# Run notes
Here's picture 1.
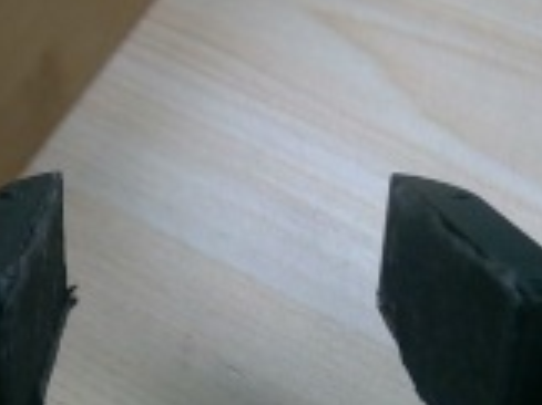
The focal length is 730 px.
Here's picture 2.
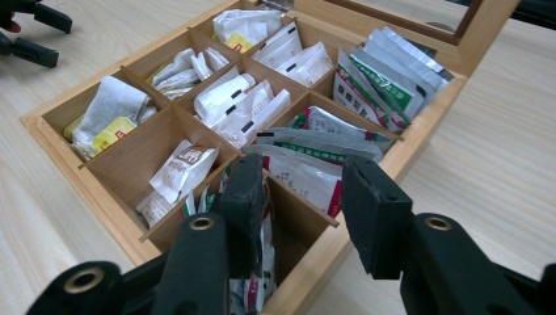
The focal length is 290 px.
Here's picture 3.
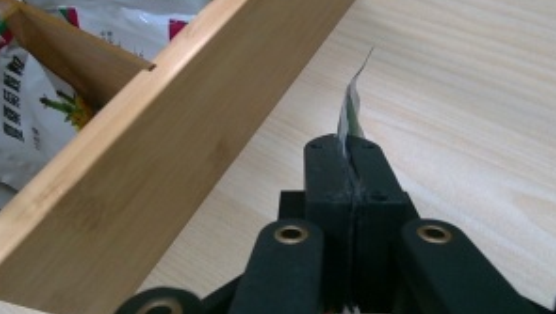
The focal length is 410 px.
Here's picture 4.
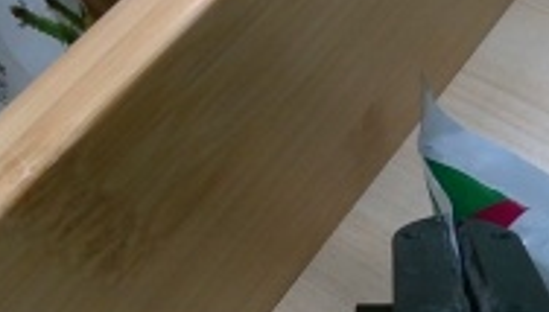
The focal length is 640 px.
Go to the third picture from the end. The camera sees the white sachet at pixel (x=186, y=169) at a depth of 18.9 centimeters.
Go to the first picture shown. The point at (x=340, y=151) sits 16.0 centimeters from the camera.
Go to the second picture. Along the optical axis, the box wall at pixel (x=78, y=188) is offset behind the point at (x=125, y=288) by 10.6 centimeters.
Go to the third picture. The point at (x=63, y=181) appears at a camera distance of 12.2 centimeters.
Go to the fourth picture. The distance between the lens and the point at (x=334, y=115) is 12.8 centimeters.
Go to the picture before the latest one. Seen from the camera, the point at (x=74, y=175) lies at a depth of 12.3 centimeters.
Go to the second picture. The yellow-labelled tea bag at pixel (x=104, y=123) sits 21.3 centimeters from the camera.
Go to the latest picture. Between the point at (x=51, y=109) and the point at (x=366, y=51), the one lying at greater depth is the point at (x=366, y=51).
